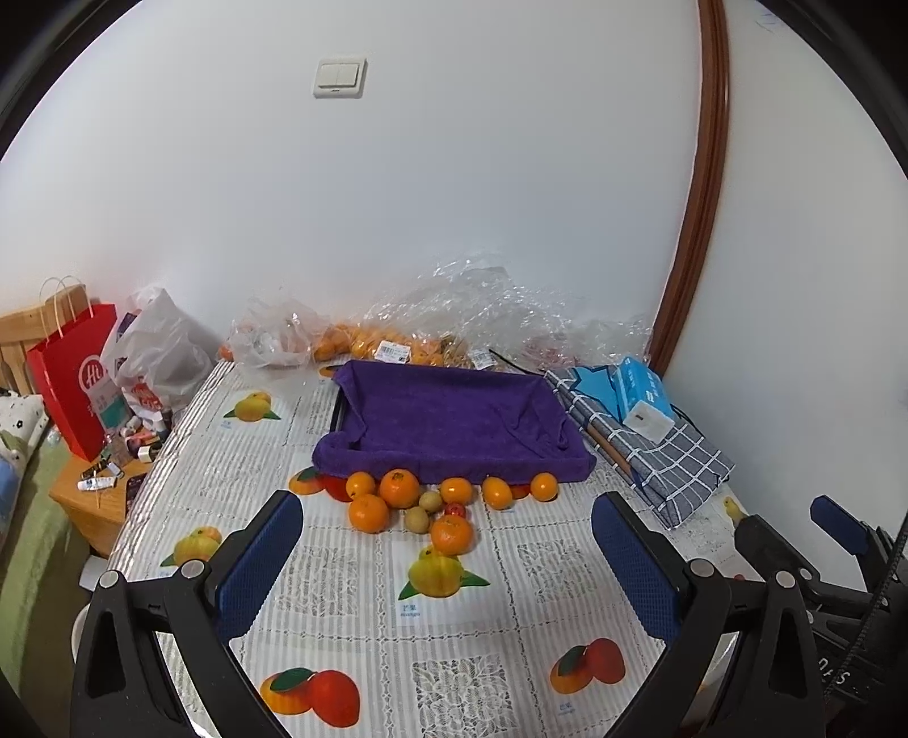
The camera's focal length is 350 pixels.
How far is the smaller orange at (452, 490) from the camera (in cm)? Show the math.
Real span: about 3.7 cm
Opposite edges: (438, 489), (472, 492)
Apparent span = sqrt((472 - 438)^2 + (492 - 489)^2) = 34 px
Distance = focal length * real span / apparent span = 350 * 3.7 / 34 = 38.1 cm
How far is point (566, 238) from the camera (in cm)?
63.3
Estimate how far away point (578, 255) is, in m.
0.656
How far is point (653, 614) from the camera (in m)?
0.063
